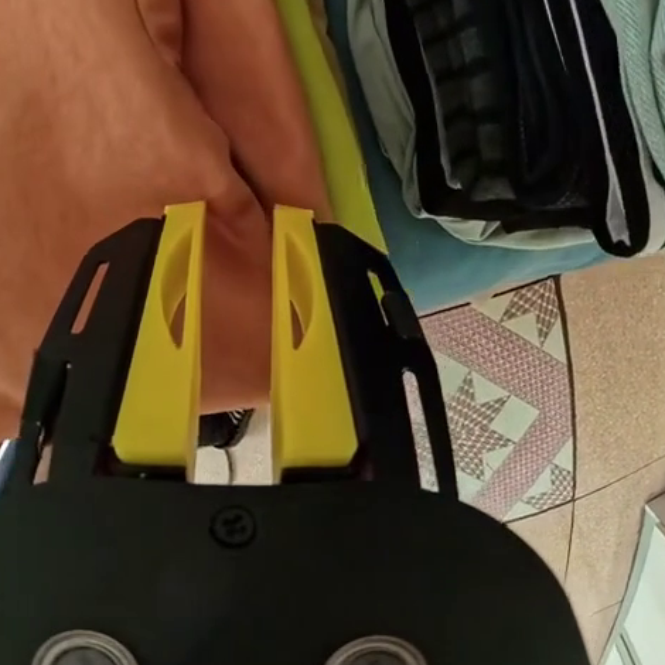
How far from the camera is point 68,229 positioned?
6.57 inches

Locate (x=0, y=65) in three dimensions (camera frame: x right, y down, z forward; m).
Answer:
(-0.200, -0.154, 0.144)

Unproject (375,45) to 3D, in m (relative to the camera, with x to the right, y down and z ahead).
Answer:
(0.050, -0.240, 0.285)

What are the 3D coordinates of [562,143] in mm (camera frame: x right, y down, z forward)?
(105, -73, 149)

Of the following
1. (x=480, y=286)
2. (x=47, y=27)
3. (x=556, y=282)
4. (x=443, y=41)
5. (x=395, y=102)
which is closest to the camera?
(x=47, y=27)

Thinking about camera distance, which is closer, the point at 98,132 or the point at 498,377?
the point at 98,132

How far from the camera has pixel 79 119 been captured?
0.497 ft

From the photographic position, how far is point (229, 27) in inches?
5.93

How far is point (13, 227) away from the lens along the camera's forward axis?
0.166 metres

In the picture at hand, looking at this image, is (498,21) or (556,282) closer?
(498,21)

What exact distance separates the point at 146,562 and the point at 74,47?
8.88 inches

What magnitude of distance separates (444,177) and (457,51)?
86mm

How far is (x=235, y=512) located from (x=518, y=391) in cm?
103.1

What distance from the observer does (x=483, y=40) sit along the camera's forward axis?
0.160 m

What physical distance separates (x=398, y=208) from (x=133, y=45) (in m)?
0.253

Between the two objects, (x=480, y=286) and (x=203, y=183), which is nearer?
(x=203, y=183)

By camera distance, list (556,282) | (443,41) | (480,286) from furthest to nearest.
(556,282) > (480,286) > (443,41)

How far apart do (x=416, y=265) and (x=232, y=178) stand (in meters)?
0.234

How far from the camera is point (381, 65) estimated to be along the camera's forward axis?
0.288m

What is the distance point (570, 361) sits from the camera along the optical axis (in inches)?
36.71

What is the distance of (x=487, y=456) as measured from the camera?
1.010 meters

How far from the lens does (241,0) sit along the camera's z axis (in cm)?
14.5

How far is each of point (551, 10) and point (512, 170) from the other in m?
0.078
